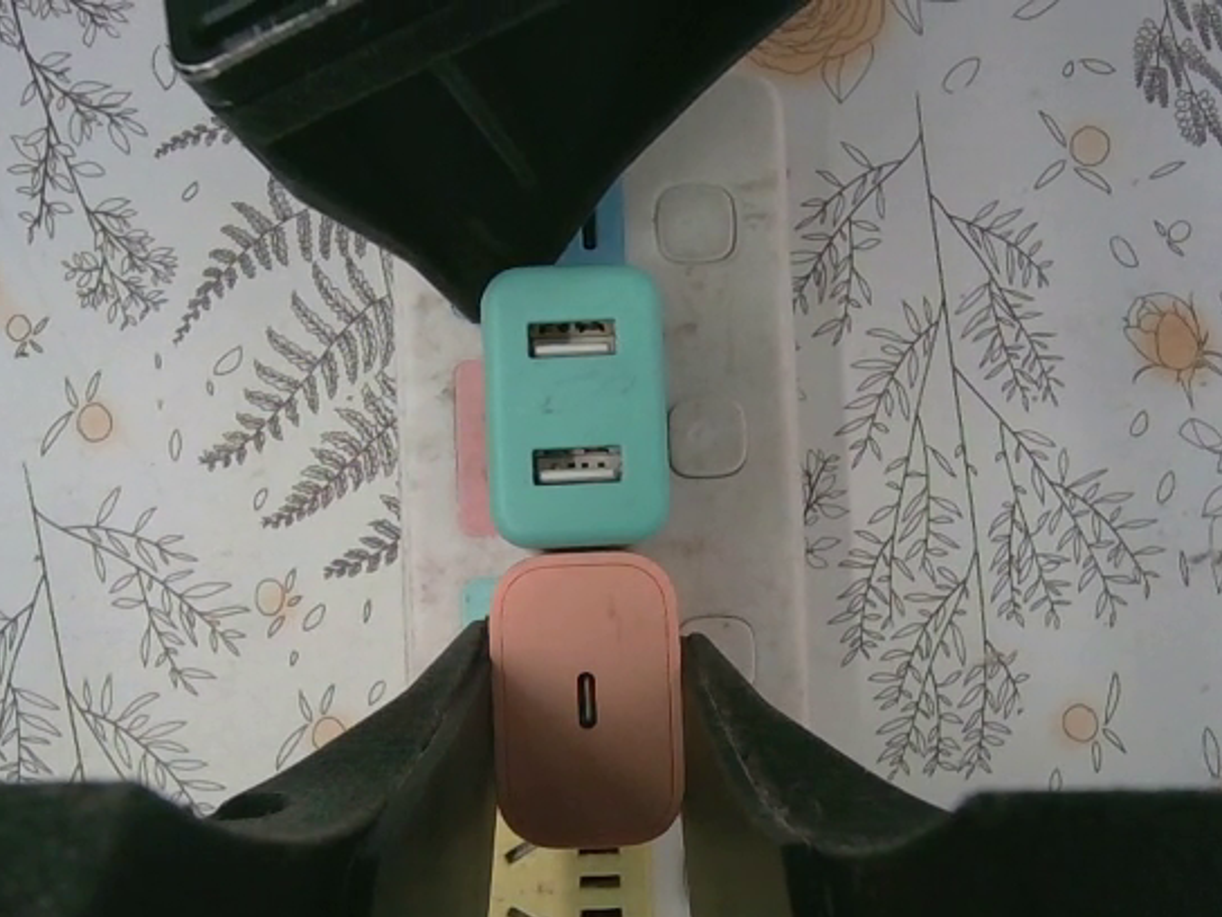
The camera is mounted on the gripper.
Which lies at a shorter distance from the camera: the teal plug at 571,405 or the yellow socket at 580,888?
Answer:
I'd say the teal plug.
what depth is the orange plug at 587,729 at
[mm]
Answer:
The depth is 126mm.
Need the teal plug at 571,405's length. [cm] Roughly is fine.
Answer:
I'd say 4cm.
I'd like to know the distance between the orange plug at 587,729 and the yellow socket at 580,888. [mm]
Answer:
57mm
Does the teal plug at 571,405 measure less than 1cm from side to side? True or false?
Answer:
False.
